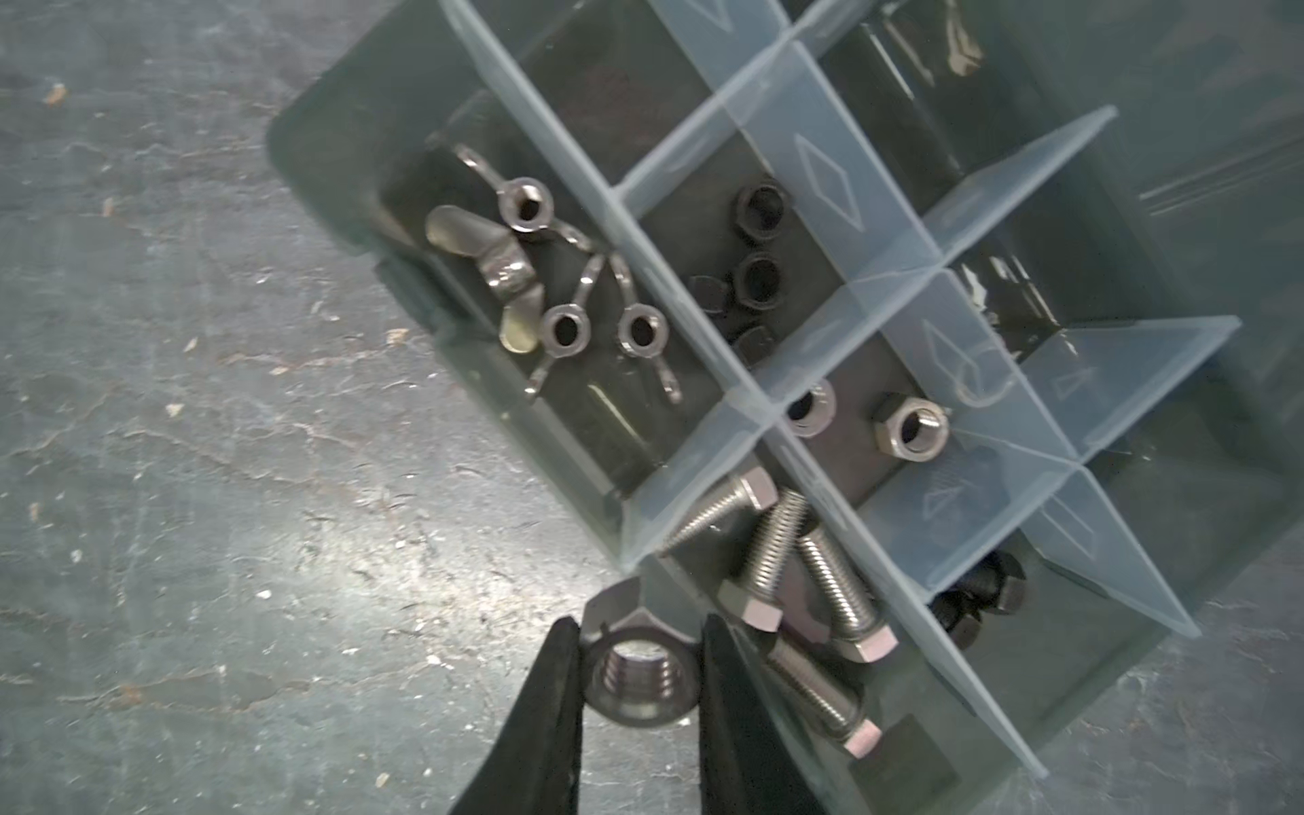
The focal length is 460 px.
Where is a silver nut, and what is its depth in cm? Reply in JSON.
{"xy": [912, 426], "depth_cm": 18.6}
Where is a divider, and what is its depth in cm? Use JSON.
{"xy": [1080, 533], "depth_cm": 16.3}
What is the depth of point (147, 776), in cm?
18.8
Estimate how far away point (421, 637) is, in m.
0.190
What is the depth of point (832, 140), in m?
0.134
